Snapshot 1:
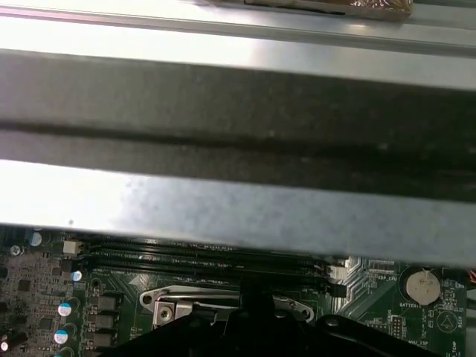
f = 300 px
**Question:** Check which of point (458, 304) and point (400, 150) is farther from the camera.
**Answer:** Point (458, 304) lies farther out.

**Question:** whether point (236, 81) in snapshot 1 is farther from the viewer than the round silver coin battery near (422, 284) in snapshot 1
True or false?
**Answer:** False

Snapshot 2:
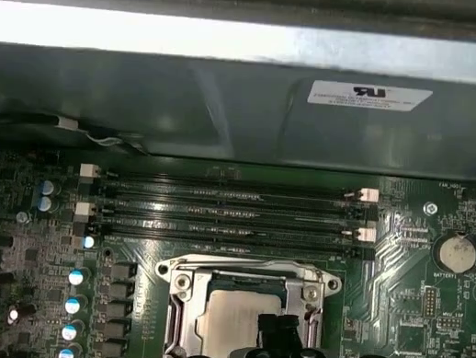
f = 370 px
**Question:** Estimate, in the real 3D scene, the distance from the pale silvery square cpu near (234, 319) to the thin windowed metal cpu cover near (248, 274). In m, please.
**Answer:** Around 0.025m, point to point.

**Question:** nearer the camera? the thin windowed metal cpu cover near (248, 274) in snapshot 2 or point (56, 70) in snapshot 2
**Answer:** Should be point (56, 70) in snapshot 2.

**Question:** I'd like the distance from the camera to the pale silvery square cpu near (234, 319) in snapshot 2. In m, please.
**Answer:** It's about 0.190m away.

